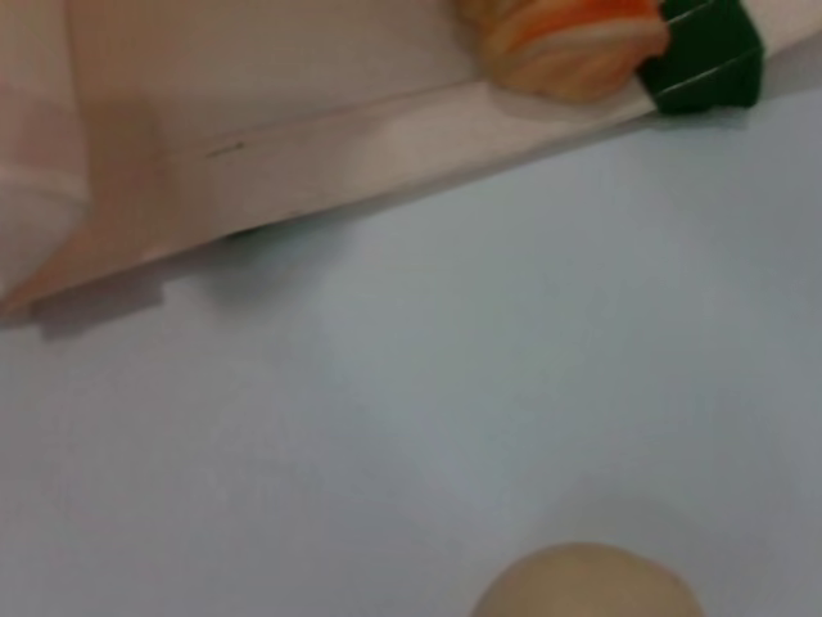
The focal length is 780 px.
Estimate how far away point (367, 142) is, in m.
0.251
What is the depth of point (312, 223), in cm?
24.4
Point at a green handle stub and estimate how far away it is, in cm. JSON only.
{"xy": [712, 64], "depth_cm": 25.1}
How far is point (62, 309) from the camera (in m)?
0.231
